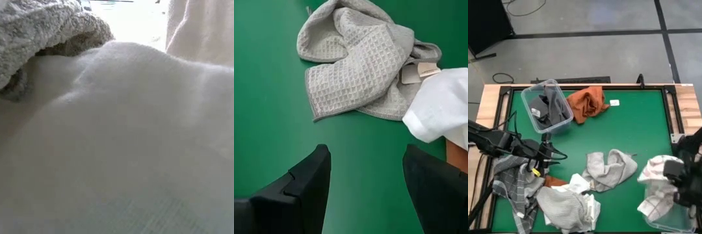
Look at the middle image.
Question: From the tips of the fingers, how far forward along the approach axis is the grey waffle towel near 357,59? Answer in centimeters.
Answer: 19.1cm

